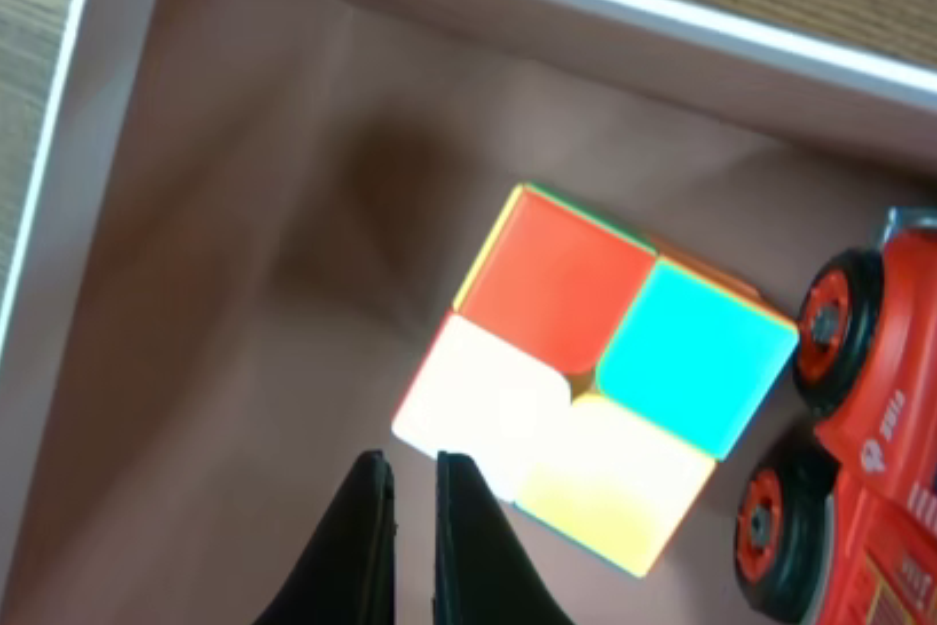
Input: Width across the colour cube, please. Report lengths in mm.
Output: 50 millimeters.
